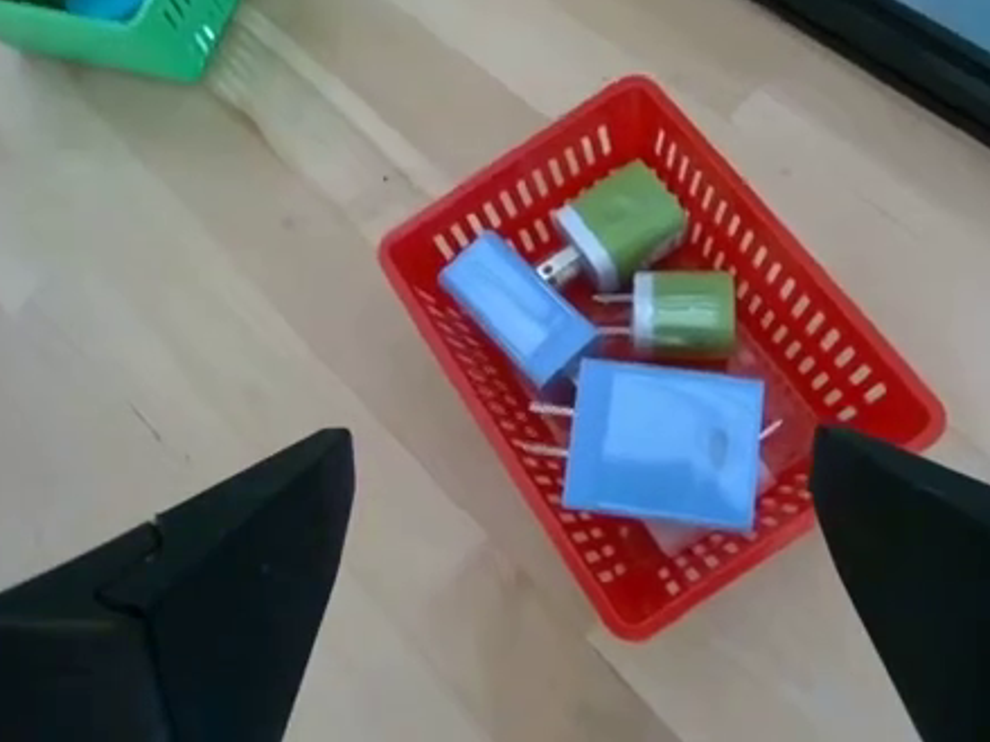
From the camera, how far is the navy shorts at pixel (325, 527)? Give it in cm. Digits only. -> not in view
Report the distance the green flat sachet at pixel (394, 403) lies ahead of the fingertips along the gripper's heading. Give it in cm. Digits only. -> no green flat sachet visible
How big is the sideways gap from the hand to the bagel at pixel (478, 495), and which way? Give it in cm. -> can't see any bagel
In image terms, is the red basket at pixel (673, 339) left of the end effector? -> no
